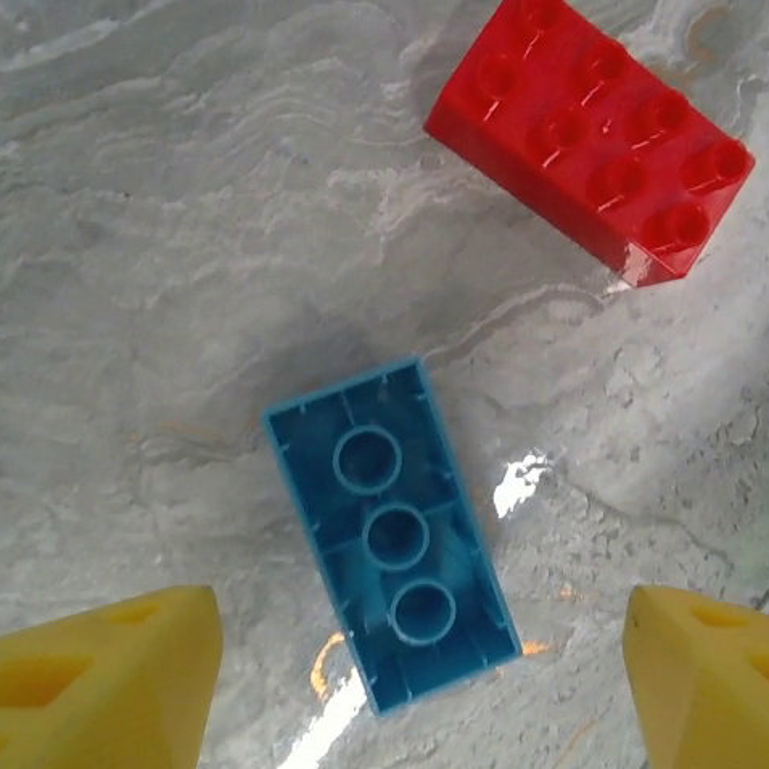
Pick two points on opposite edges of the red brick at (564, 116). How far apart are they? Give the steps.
Actual size ≈ 6.2 cm
Opposite edges: (470, 46), (715, 229)
Size in the image = √((715 − 470)² + (229 − 46)²) = 306 px
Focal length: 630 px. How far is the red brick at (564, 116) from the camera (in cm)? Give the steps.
Distance from the camera = focal length × actual size ÷ size in the image = 630 × 6.2 ÷ 306 = 12.8 cm
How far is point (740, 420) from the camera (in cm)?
15.7
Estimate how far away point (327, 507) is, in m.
0.12
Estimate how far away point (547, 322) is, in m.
0.15
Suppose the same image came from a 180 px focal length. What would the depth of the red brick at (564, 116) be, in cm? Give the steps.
Distance from the camera = focal length × actual size ÷ size in the image = 180 × 6.2 ÷ 306 = 3.6 cm
